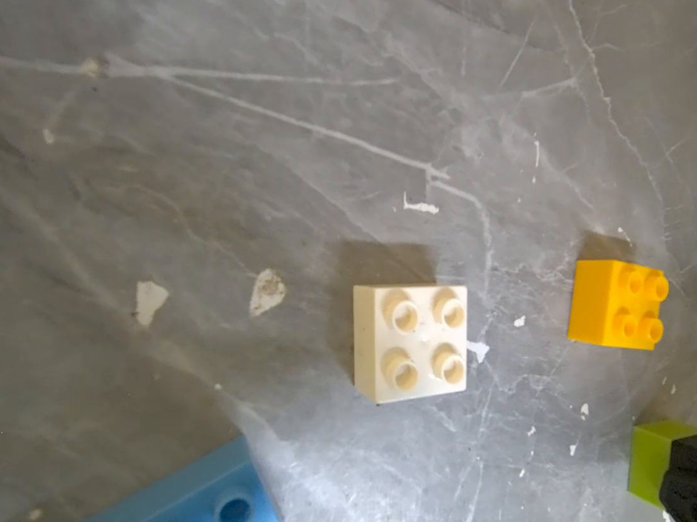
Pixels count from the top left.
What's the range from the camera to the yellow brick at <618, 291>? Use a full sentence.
Looking through the camera, the yellow brick at <618, 291> is about 16.5 cm away.
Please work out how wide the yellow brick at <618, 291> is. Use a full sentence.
The real-world width of the yellow brick at <618, 291> is close to 3.4 cm.
